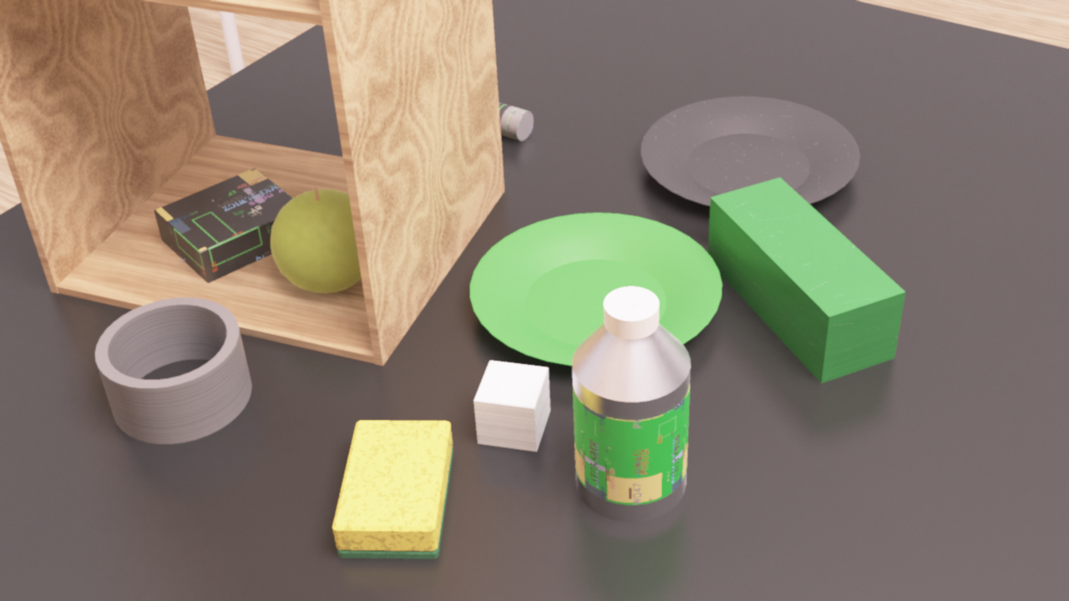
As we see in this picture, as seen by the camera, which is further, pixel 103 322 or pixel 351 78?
pixel 103 322

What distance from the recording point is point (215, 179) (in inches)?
42.96

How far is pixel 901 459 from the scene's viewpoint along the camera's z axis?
81.7 cm

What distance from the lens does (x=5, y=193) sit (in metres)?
2.482

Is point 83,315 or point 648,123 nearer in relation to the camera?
point 83,315

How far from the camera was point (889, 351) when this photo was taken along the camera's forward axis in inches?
34.84

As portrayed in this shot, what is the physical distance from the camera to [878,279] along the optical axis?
2.849 feet

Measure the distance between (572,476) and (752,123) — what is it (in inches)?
16.82

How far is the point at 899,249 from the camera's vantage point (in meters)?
0.987

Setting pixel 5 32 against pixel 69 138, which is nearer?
pixel 5 32

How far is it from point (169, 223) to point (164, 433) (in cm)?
20.4

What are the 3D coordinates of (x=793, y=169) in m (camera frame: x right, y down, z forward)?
(0.208, -0.106, 1.071)

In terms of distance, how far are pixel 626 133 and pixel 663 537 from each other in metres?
0.453

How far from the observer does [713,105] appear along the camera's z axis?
113.1 cm

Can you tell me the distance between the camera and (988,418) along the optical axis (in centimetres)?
84.2

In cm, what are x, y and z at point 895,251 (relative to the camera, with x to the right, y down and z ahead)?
(26.7, -3.6, 98.5)

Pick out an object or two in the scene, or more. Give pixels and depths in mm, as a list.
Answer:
- block [805,279]: 872 mm
- plate [749,148]: 1097 mm

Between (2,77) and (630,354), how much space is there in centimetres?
47.4
